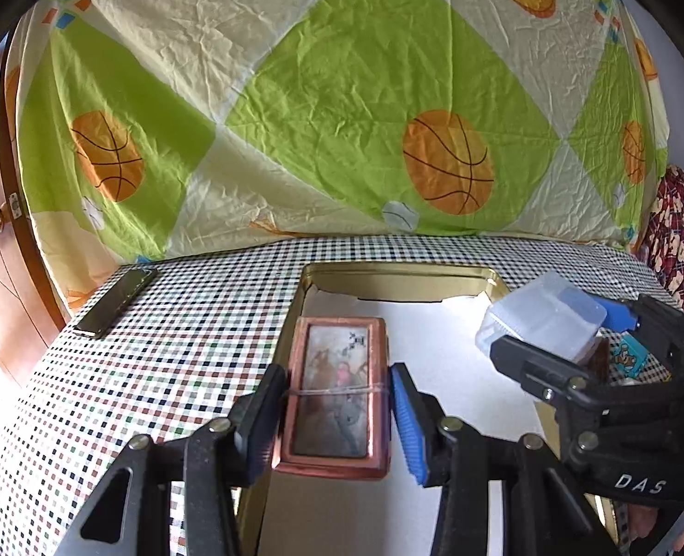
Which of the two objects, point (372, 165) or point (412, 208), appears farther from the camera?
point (412, 208)

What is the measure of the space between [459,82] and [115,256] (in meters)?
0.62

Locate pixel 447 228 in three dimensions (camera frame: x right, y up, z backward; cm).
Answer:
(17.3, 8.3, -43.8)

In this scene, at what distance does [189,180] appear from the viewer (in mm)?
350

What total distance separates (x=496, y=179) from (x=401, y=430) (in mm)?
424

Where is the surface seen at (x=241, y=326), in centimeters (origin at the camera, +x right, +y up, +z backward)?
(-10.4, -4.9, -27.4)

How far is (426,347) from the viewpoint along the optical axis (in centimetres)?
23.5

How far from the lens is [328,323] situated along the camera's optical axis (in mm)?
128

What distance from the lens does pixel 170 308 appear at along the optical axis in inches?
11.82

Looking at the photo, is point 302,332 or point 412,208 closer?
point 302,332

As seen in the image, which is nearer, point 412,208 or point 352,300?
point 352,300

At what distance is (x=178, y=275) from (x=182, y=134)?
0.684 feet

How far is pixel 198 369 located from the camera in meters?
0.22

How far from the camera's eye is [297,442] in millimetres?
88

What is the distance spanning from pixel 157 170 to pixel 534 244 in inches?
25.58

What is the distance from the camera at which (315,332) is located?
0.12 m

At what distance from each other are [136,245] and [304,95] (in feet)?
1.12

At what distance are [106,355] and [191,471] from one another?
286 mm

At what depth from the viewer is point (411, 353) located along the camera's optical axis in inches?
9.06

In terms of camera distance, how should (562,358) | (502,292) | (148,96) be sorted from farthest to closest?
(148,96) → (502,292) → (562,358)

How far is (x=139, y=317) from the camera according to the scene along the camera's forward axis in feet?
0.94

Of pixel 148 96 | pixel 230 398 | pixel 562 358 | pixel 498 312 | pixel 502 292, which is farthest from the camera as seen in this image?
pixel 148 96

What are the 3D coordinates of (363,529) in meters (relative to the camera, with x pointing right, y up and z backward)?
(0.013, -0.136, -0.108)
